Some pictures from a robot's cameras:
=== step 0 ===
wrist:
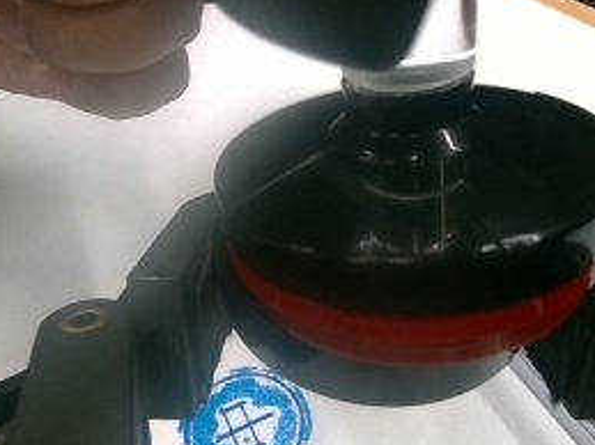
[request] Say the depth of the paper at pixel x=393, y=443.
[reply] ~0.165 m
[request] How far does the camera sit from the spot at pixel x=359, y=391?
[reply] ~0.074 m
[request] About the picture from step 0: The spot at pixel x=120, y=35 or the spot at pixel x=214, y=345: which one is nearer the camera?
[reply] the spot at pixel x=214, y=345
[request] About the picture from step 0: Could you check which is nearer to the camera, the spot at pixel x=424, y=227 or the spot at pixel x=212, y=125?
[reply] the spot at pixel x=424, y=227
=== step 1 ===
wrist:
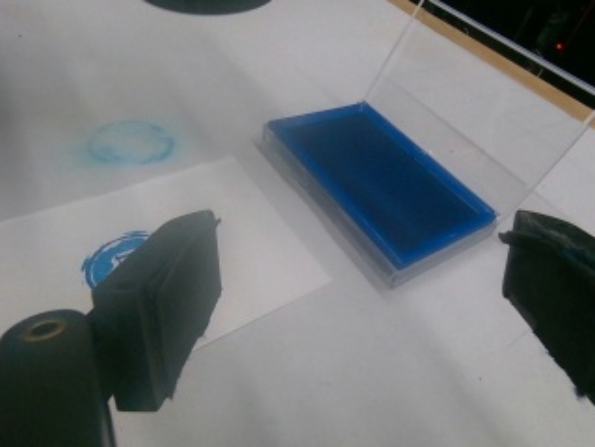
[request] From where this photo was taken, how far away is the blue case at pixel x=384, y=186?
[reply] ~0.238 m
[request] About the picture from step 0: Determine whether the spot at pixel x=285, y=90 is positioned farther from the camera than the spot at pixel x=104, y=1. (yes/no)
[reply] yes
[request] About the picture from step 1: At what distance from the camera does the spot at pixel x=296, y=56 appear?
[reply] ~0.374 m
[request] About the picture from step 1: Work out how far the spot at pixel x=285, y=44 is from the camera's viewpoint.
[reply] ~0.391 m
